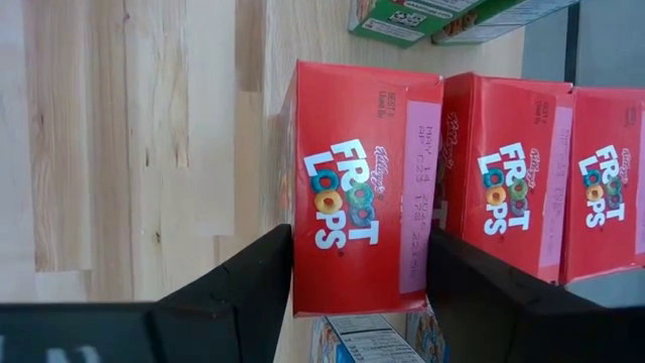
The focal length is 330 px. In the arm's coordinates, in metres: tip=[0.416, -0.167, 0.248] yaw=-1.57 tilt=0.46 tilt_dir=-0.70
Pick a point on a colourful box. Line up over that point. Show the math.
Colourful box: at (361, 110)
Where the gripper would land: (355, 239)
Offset right in the picture ≈ -0.007 m
Offset up in the picture ≈ 0.039 m
Picture right, in the arm's axes = (cos(yaw), sin(yaw)) = (cos(-1.57), sin(-1.57)) = (0.001, -1.000)
Picture up, in the arm's axes = (-sin(yaw), cos(yaw)) = (1.000, 0.001)
Move = offset right × picture right + offset up × picture up = -0.007 × (0.001, -1.000) + 0.039 × (1.000, 0.001) = (0.039, 0.007) m
New position = tip + move = (0.416, -0.167) + (0.039, 0.007) = (0.455, -0.160) m
Distance to move = √(0.039² + 0.007²) = 0.040 m
Already lined up (within 0.02 m)? 0.040 ≥ 0.02, so no
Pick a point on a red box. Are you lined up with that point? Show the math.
Red box: at (606, 198)
Where the gripper would land: (355, 239)
Offset right in the picture ≈ 0.090 m
Offset up in the picture ≈ 0.014 m
Picture right, in the arm's axes = (cos(yaw), sin(yaw)) = (cos(-1.57), sin(-1.57)) = (0.001, -1.000)
Picture up, in the arm's axes = (-sin(yaw), cos(yaw)) = (1.000, 0.001)
Move = offset right × picture right + offset up × picture up = 0.090 × (0.001, -1.000) + 0.014 × (1.000, 0.001) = (0.014, -0.090) m
New position = tip + move = (0.416, -0.167) + (0.014, -0.090) = (0.430, -0.257) m
Distance to move = √(0.014² + (-0.090)²) = 0.091 m
Lined up (within 0.02 m)? 0.091 ≥ 0.02, so no
